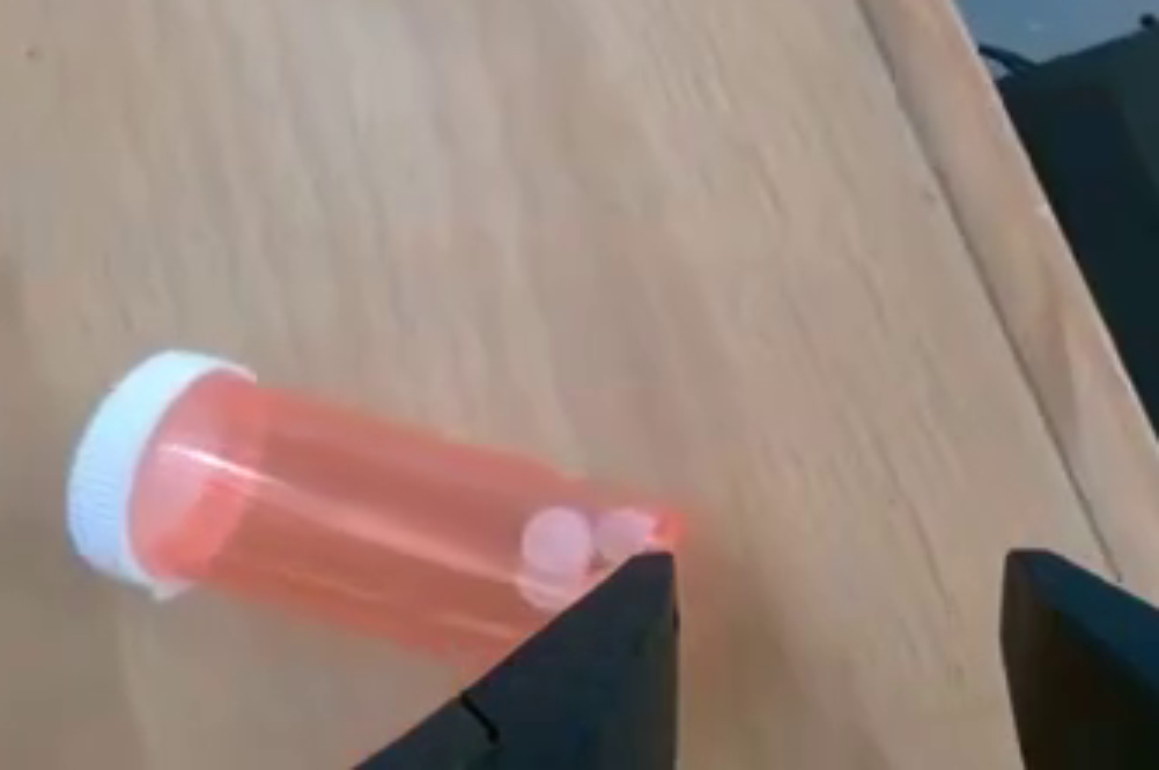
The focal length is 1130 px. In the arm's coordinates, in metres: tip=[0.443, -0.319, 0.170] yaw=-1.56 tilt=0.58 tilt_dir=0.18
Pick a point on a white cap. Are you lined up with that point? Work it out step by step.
White cap: at (130, 414)
Spot straight below the gripper: (863, 601)
Offset right in the picture: about -0.085 m
Offset up in the picture: about 0.021 m
Picture right, in the arm's axes = (cos(yaw), sin(yaw)) = (cos(-1.56), sin(-1.56)) = (0.011, -1.000)
Picture up, in the arm's axes = (-sin(yaw), cos(yaw)) = (1.000, 0.011)
Move = offset right * picture right + offset up * picture up = -0.085 * (0.011, -1.000) + 0.021 * (1.000, 0.011) = (0.020, 0.085) m
Target = tip + move = (0.443, -0.319) + (0.020, 0.085) = (0.463, -0.234) m
Length of the move = sqrt(0.020^2 + 0.085^2) = 0.087 m
Lined up (within 0.02 m)? 0.087 >= 0.02, so no
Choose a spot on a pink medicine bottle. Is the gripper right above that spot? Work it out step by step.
Pink medicine bottle: at (261, 494)
Spot straight below the gripper: (863, 601)
Offset right in the picture: about -0.072 m
Offset up in the picture: about 0.013 m
Picture right, in the arm's axes = (cos(yaw), sin(yaw)) = (cos(-1.56), sin(-1.56)) = (0.011, -1.000)
Picture up, in the arm's axes = (-sin(yaw), cos(yaw)) = (1.000, 0.011)
Move = offset right * picture right + offset up * picture up = -0.072 * (0.011, -1.000) + 0.013 * (1.000, 0.011) = (0.012, 0.072) m
Target = tip + move = (0.443, -0.319) + (0.012, 0.072) = (0.455, -0.247) m
Length of the move = sqrt(0.012^2 + 0.072^2) = 0.073 m
Lined up (within 0.02 m)? 0.073 >= 0.02, so no
